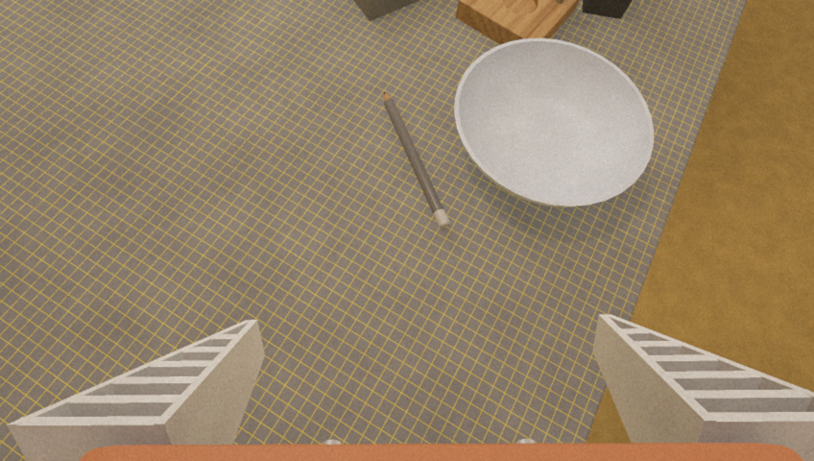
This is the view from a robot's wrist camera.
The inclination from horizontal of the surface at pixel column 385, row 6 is 90°.
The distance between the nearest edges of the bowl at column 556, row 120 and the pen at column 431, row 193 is 3.5 cm.
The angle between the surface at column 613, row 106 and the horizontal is 53°.
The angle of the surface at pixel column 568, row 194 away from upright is 48°.
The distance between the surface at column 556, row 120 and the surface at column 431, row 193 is 12.8 cm.
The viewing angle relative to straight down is 22°.
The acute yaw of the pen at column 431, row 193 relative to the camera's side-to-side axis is 68°.
